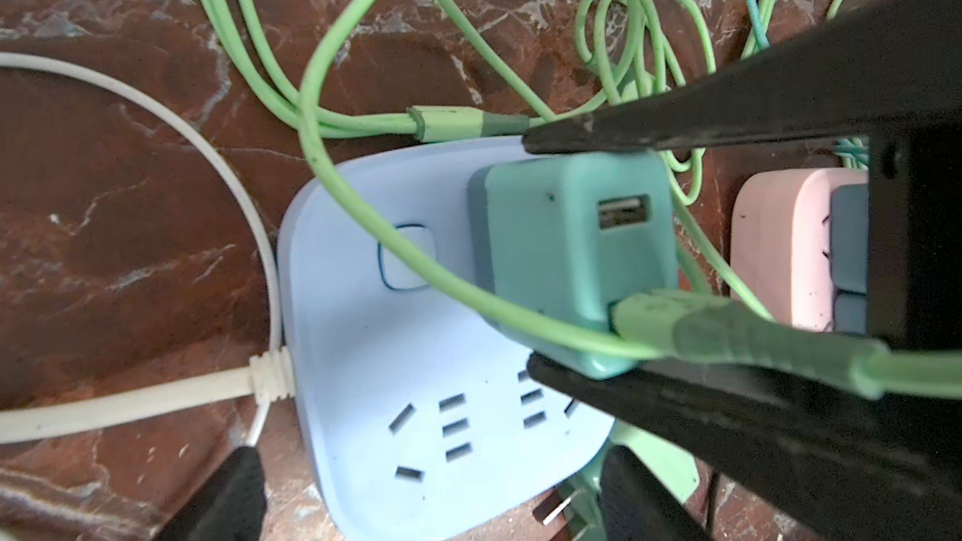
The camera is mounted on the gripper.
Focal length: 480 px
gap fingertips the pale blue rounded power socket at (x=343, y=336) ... 3.7 cm
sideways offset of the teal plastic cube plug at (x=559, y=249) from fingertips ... right by 2.5 cm
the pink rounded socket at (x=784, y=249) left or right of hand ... right
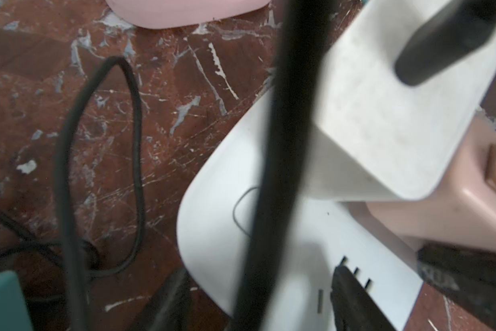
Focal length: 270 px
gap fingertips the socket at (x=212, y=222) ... 2.6 cm
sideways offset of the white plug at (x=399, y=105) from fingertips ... right by 2.9 cm
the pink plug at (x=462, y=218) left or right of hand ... right
